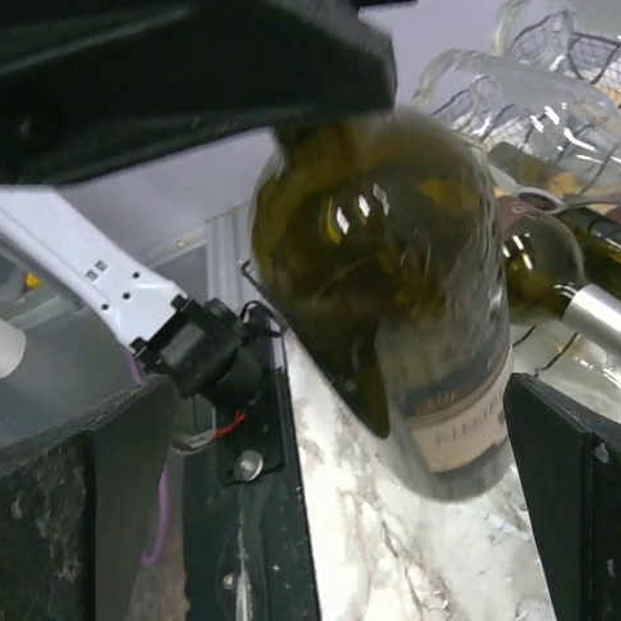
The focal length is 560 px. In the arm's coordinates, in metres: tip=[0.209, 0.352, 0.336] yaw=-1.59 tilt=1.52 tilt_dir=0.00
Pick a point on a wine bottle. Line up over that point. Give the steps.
Wine bottle: at (375, 236)
Going straight down, the gripper lands at: (520, 597)
Offset right in the picture ~ 0.021 m, after correcting for the viewing angle (in raw pixels, the point is left of the landing spot)
Offset up in the picture ~ 0.022 m
Picture right, in the arm's axes = (cos(yaw), sin(yaw)) = (cos(-1.59), sin(-1.59)) = (-0.019, -1.000)
Picture up, in the arm's axes = (-sin(yaw), cos(yaw)) = (1.000, -0.019)
Move = offset right * picture right + offset up * picture up = 0.021 * (-0.019, -1.000) + 0.022 * (1.000, -0.019) = (0.022, -0.021) m
Goal = tip + move = (0.209, 0.352) + (0.022, -0.021) = (0.231, 0.331) m
Distance to move = sqrt(0.022**2 + (-0.021)**2) = 0.030 m
Lined up before moving (within 0.02 m)? 0.030 >= 0.02, so no
